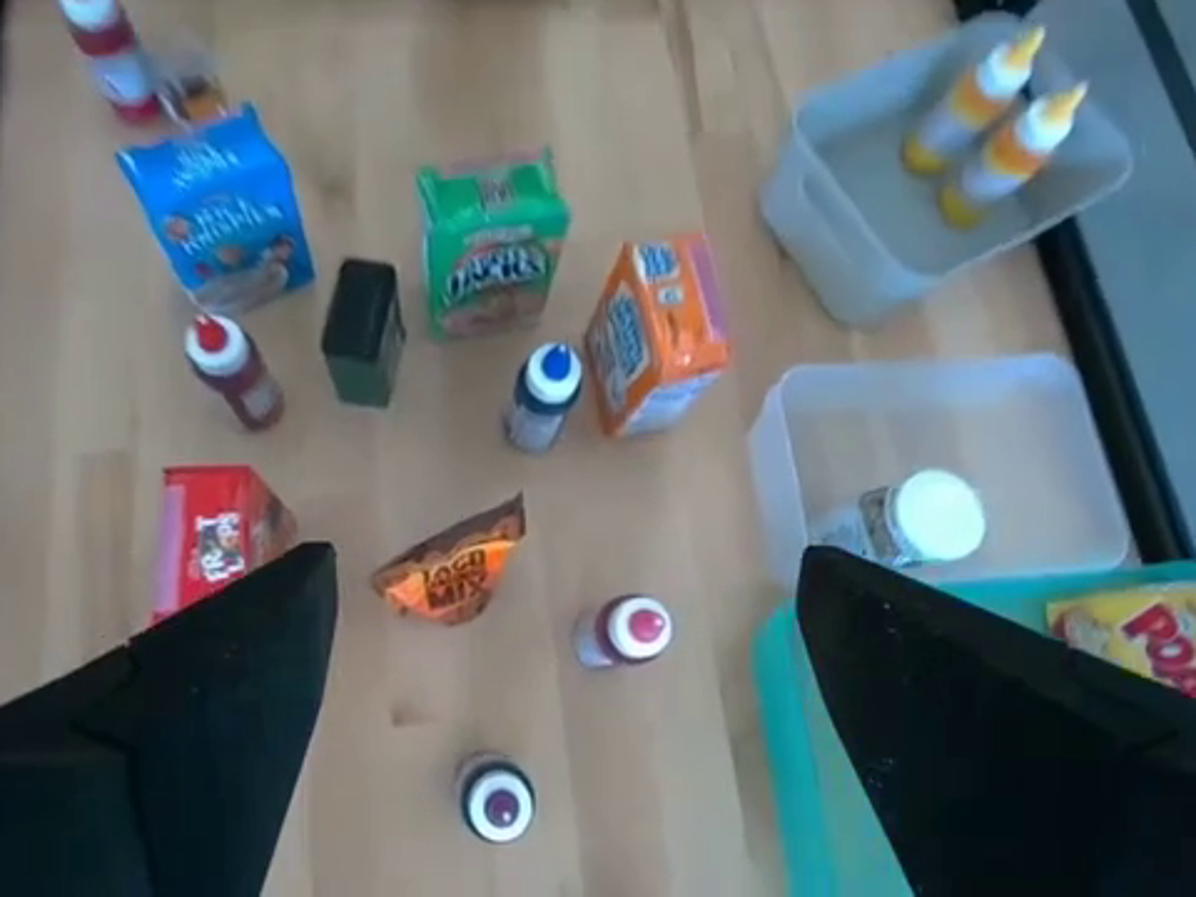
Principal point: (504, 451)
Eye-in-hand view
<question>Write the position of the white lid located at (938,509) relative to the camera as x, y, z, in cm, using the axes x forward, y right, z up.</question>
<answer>(39.3, 21.3, -3.2)</answer>
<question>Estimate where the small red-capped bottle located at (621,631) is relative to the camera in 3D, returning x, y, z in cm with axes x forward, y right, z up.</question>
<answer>(37.7, 5.6, -8.7)</answer>
